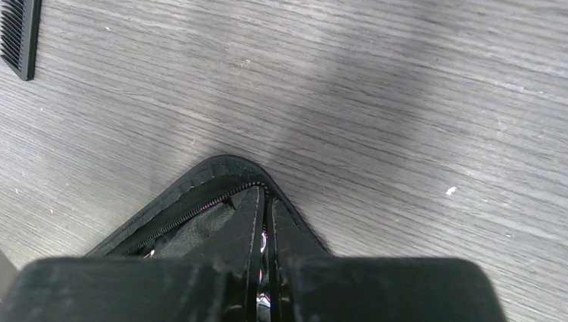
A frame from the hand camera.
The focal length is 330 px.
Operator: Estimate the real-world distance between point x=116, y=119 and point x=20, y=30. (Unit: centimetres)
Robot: 6.8 cm
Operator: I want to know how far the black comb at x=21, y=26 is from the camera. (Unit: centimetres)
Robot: 16.9 cm
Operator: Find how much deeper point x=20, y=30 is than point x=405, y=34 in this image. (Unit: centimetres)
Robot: 5.8 cm
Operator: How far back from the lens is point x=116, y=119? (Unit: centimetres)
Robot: 17.2 cm
